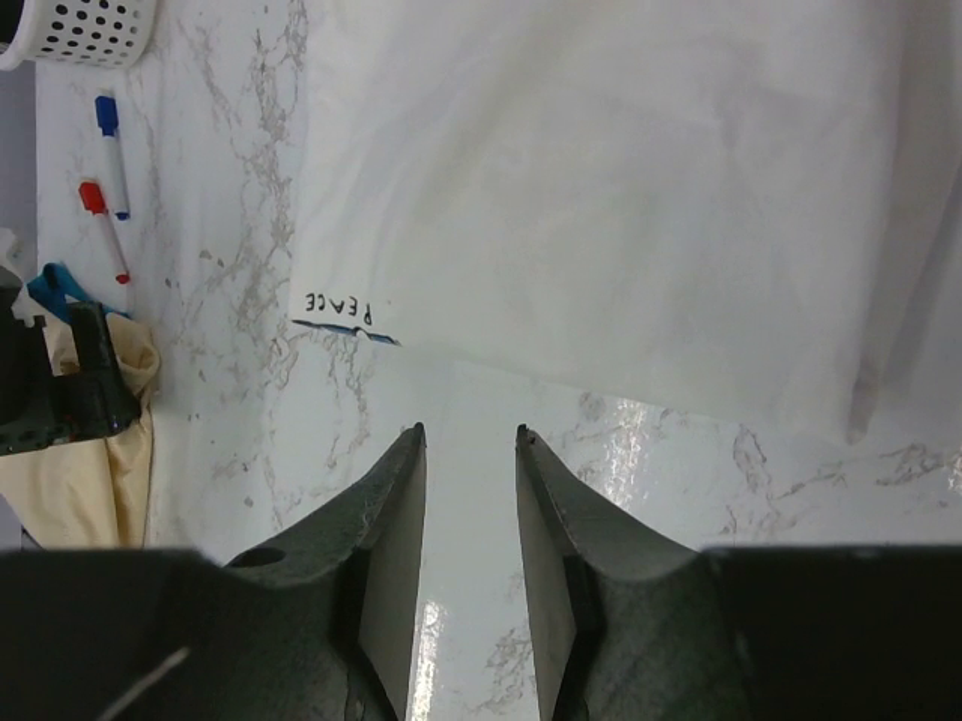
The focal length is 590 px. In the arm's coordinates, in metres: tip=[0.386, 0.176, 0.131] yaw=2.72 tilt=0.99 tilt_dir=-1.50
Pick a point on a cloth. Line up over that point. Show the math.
Cloth: pixel (672, 203)
Where the gripper would land: (638, 402)
Offset right in the image ≈ 0.029 m
Offset up in the image ≈ 0.069 m
Image right, in the arm's axes = (cos(yaw), sin(yaw)) = (cos(2.72), sin(2.72)) = (-0.912, 0.409)
Image up, in the arm's axes = (-sin(yaw), cos(yaw)) = (-0.409, -0.912)
Move = offset right * image right + offset up * image up = 0.029 * (-0.912, 0.409) + 0.069 * (-0.409, -0.912) = (-0.055, -0.051) m
Goal = tip + move = (0.386, 0.176) + (-0.055, -0.051) = (0.331, 0.125) m
Distance to move = sqrt((-0.055)^2 + (-0.051)^2) = 0.075 m
Lined up before moving (within 0.02 m)? 0.075 >= 0.02, so no
